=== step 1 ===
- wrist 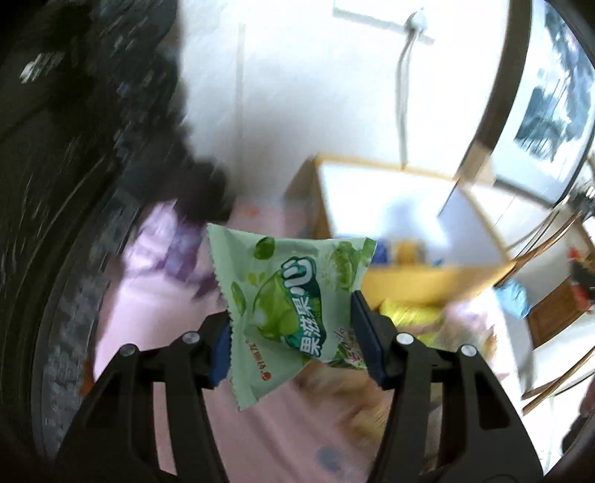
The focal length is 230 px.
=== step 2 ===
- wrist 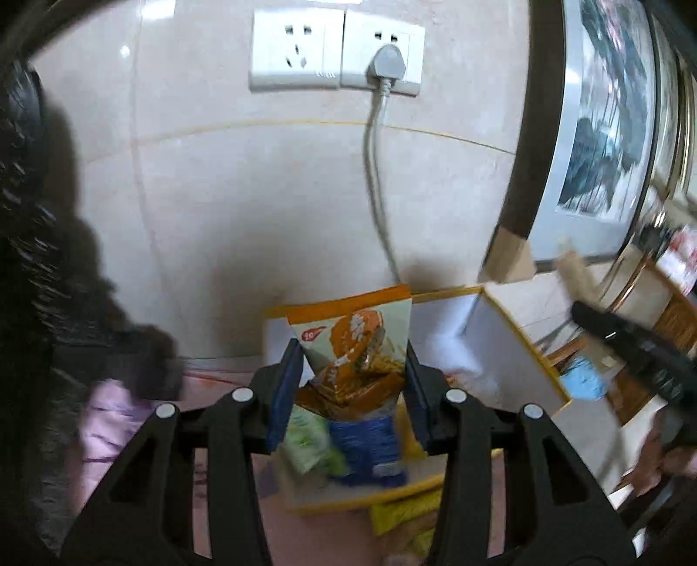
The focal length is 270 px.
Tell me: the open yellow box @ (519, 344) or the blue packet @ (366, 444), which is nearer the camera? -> The blue packet
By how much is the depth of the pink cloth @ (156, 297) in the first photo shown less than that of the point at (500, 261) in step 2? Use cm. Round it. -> 9 cm
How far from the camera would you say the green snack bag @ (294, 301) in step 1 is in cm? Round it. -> 11 cm
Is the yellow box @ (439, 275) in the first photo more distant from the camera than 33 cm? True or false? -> False
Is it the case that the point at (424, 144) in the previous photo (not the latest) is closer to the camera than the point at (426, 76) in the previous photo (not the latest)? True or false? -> False
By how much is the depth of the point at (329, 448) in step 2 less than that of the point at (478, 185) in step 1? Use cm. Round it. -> 19 cm
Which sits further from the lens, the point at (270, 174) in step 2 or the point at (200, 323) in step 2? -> The point at (200, 323) in step 2
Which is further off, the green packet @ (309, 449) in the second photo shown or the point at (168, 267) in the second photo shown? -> The point at (168, 267) in the second photo shown
